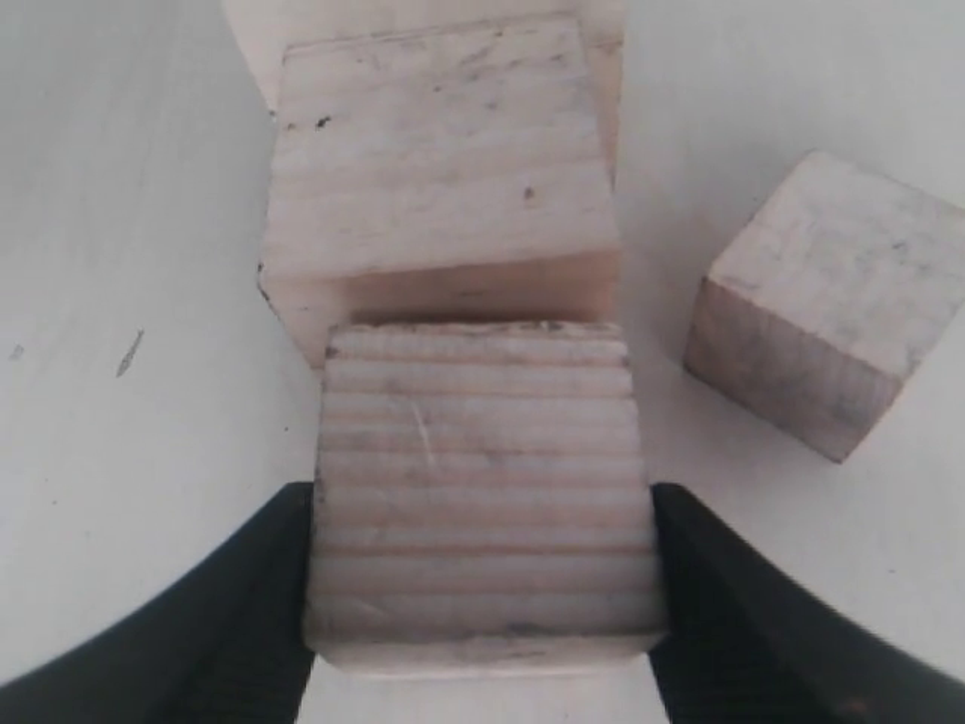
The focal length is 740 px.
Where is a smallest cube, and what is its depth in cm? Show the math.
Position in the image: (833, 294)
Opposite edges: (756, 412), (901, 184)
Size in the image = √((901 − 756)² + (412 − 184)²) = 270 px
Physical size ≈ 5.2 cm
Distance = focal length × physical size ÷ size in the image = 740 × 5.2 ÷ 270 = 14.3 cm
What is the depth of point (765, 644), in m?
0.075
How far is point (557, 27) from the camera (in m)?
0.143
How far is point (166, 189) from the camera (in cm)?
22.2
